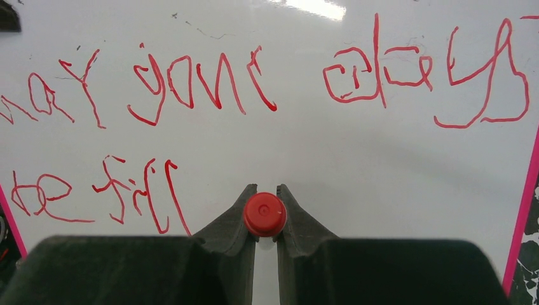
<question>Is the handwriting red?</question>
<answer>Yes, it's red.</answer>
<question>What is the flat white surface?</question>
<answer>A whiteboard</answer>
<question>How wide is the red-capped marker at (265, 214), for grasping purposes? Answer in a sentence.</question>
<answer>The red-capped marker at (265, 214) is roughly 0.015 meters across.</answer>
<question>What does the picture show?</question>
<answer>A gripper holds a round red-ended object in front of a whiteboard with red handwriting on it.</answer>
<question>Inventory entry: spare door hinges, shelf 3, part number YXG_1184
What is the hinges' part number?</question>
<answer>The part number is YXG_1184.</answer>
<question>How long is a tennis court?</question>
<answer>A standard tennis court is about 23.8 metres long.</answer>
